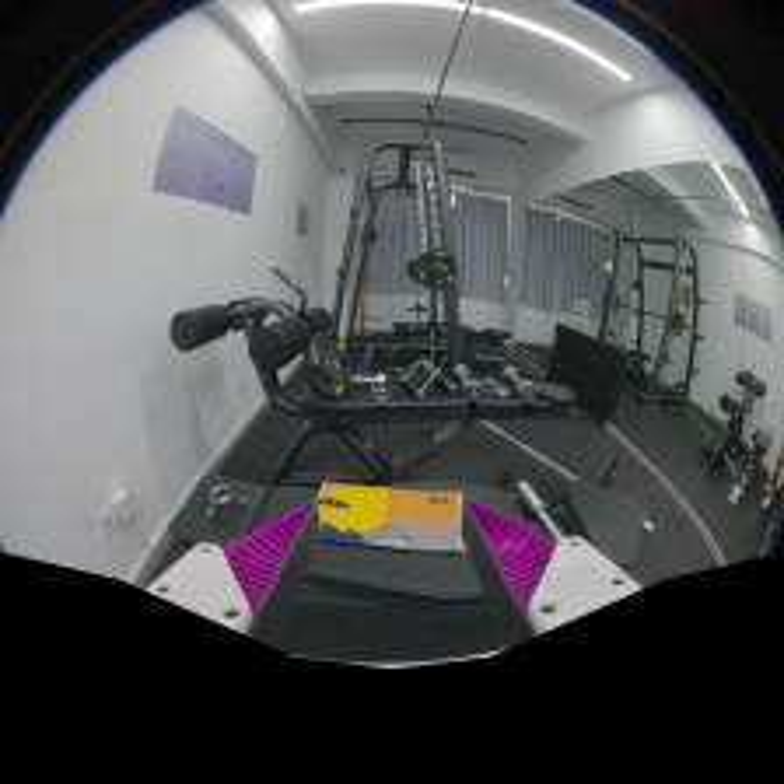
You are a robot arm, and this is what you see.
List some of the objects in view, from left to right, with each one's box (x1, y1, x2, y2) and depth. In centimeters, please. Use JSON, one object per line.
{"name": "black foam roller pad", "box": [172, 304, 231, 350], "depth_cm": 84.6}
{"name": "black foam roller pad", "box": [248, 315, 312, 371], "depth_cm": 86.5}
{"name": "black foam roller pad", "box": [304, 308, 332, 332], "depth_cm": 128.5}
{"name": "gray curtain", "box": [368, 189, 420, 294], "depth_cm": 426.4}
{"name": "gray curtain", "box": [455, 192, 511, 304], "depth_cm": 442.6}
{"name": "chrome dumbbell", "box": [480, 374, 511, 399], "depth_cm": 127.7}
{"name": "chrome dumbbell", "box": [500, 364, 536, 399], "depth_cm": 126.8}
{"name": "gray curtain", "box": [522, 206, 612, 318], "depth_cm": 462.1}
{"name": "black weight plate", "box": [536, 382, 578, 406], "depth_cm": 119.5}
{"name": "black flat panel", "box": [546, 326, 623, 424], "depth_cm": 250.2}

